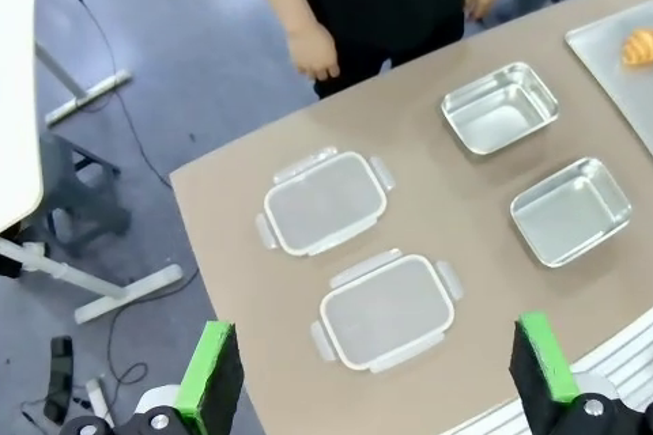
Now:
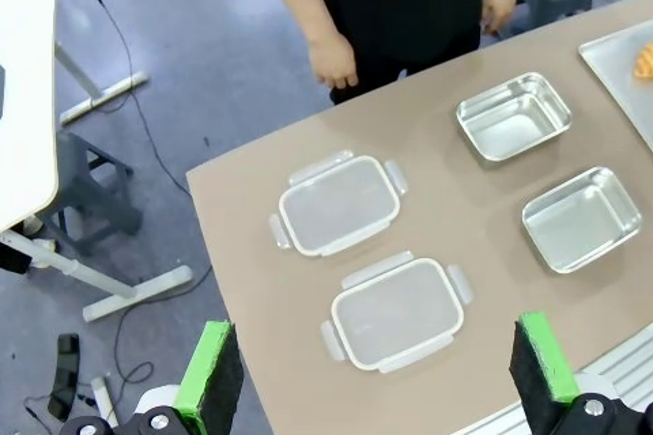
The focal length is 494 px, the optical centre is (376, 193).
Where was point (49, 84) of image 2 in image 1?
[31, 87]
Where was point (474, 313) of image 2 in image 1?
[464, 309]
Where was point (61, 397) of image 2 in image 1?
[57, 400]
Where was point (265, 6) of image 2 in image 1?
out of view
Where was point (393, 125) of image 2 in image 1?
[378, 120]
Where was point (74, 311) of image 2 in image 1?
[66, 314]
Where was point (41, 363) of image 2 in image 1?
[35, 367]
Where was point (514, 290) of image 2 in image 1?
[505, 284]
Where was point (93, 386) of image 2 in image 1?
[87, 389]
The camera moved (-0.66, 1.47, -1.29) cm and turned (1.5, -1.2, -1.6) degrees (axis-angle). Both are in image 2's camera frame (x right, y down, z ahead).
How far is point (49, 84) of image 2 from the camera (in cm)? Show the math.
Same point in image 1: (31, 87)
Lens distortion: too large to triangulate
Depth ~ 100.6 cm
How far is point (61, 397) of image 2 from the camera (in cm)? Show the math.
Same point in image 1: (57, 400)
Lens distortion: too large to triangulate
Depth ~ 151.6 cm
